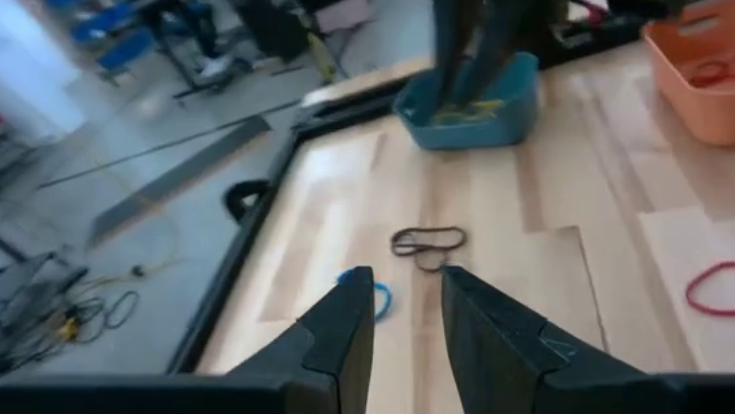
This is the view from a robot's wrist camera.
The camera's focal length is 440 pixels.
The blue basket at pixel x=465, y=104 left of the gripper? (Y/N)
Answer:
N
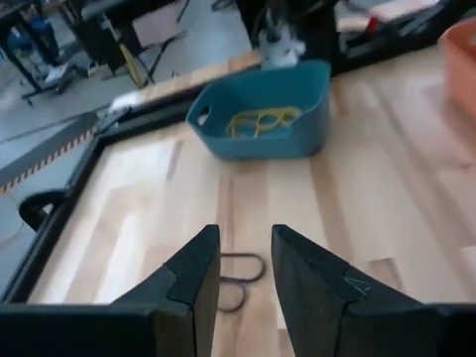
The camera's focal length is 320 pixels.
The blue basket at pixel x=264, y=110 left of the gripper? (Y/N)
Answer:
N
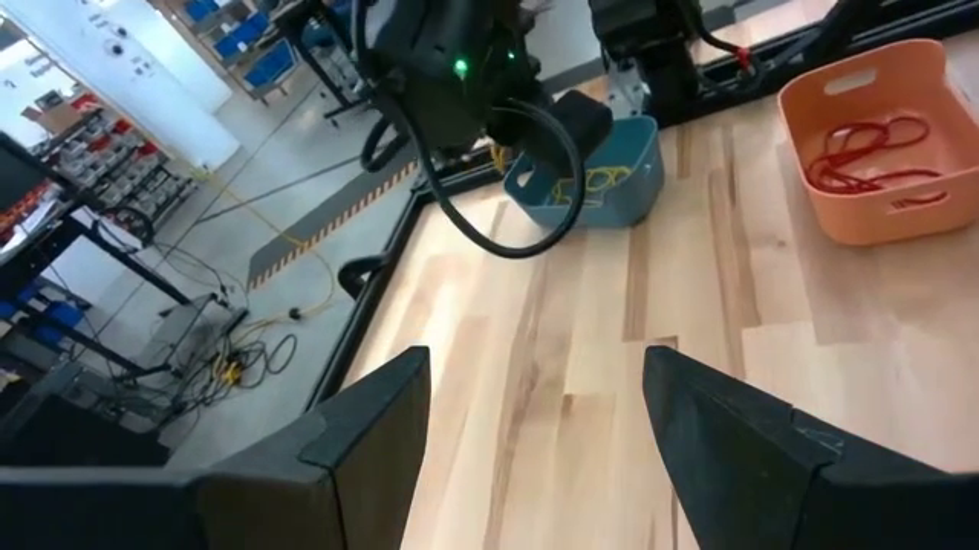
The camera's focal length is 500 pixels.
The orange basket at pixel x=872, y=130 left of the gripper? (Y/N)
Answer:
N
